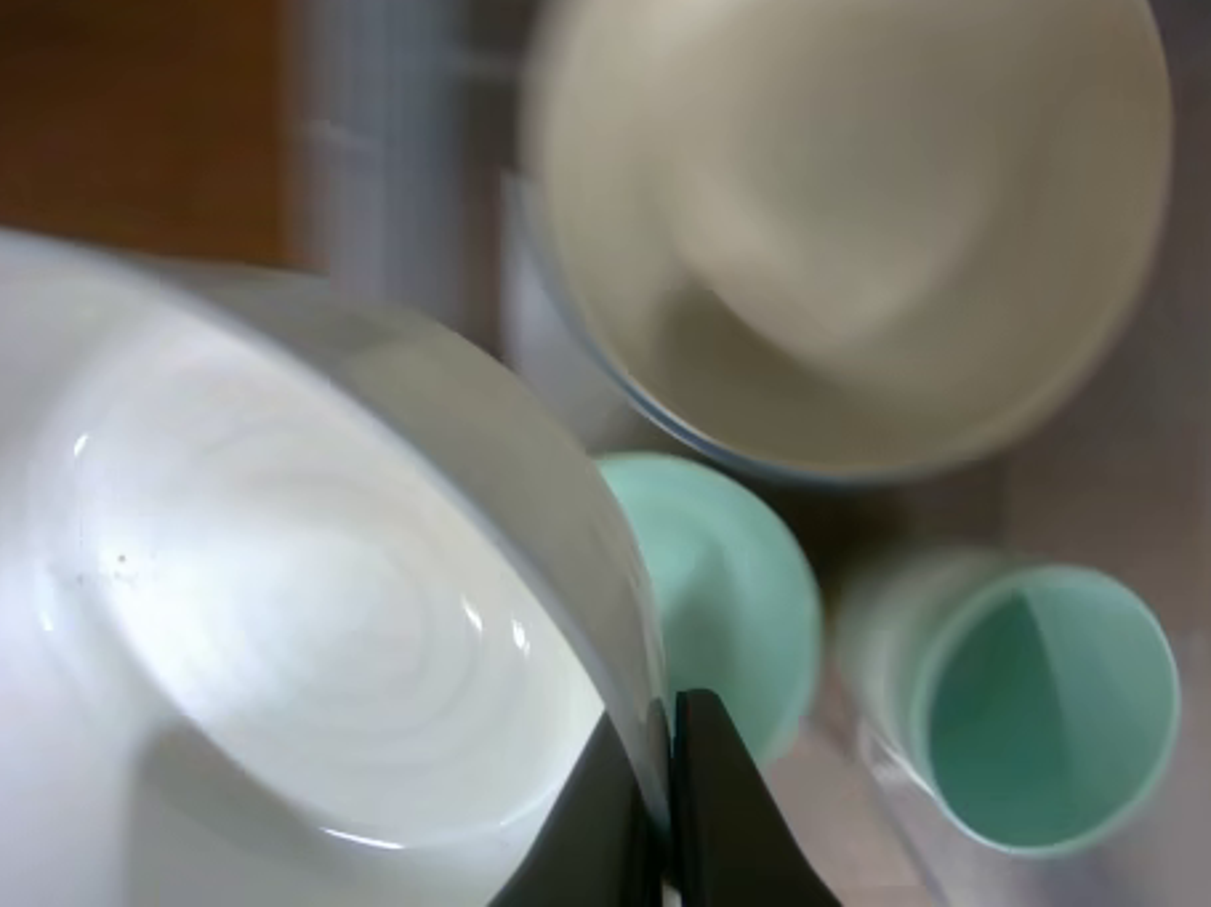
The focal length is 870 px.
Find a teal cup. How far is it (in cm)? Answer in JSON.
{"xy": [1004, 655], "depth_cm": 28.5}
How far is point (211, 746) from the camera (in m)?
0.132
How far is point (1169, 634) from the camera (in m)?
0.384
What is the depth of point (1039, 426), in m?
0.367
